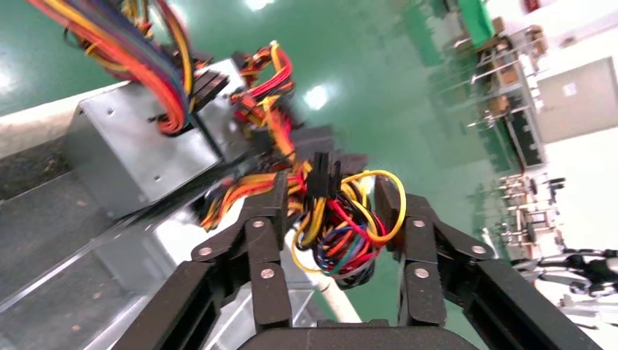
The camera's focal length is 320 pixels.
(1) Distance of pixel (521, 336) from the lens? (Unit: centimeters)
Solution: roughly 8.0 cm
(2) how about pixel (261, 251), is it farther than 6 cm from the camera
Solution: yes
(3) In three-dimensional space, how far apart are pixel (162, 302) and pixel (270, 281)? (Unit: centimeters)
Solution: roughly 2.8 cm
